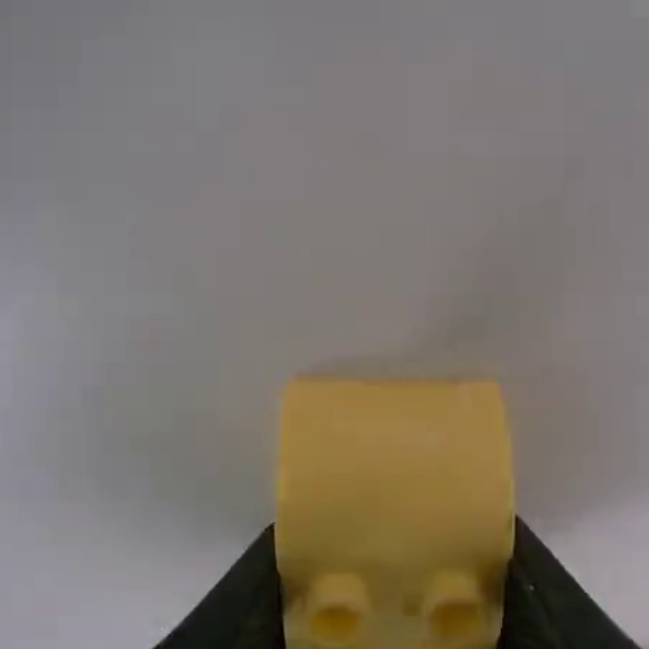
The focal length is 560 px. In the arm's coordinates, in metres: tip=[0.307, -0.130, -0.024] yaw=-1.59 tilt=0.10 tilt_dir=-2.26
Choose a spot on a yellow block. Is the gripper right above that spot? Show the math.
Yellow block: at (395, 477)
Spot straight below the gripper: (395, 548)
Gap right in the picture ~ 0.000 m
Gap up in the picture ~ 0.026 m
Picture right, in the arm's axes = (cos(yaw), sin(yaw)) = (cos(-1.59), sin(-1.59)) = (-0.019, -1.000)
Picture up, in the arm's axes = (-sin(yaw), cos(yaw)) = (1.000, -0.019)
Move = gap right * picture right + gap up * picture up = 0.000 * (-0.019, -1.000) + 0.026 * (1.000, -0.019) = (0.026, 0.000) m
New position = tip + move = (0.307, -0.130) + (0.026, 0.000) = (0.333, -0.130) m
Length of the move = sqrt(0.026**2 + 0.000**2) = 0.026 m
Lined up (within 0.02 m)? 0.026 >= 0.02, so no
